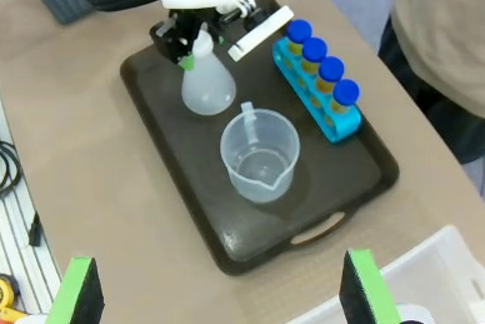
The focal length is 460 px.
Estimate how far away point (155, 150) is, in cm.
68.8
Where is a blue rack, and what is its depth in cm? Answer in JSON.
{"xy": [336, 126], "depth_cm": 60.4}
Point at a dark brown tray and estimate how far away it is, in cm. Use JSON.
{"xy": [343, 175], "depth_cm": 63.2}
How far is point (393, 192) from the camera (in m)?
0.615
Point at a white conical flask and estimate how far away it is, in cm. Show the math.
Position in the image: (209, 85)
Opposite edges: (181, 86), (222, 65)
Size in the image = sqrt((222 - 181)^2 + (86 - 65)^2) = 46 px
Actual size ≈ 6.6 cm
Distance = focal length * actual size / size in the image = 460 * 6.6 / 46 = 66.0 cm
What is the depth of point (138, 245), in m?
0.632
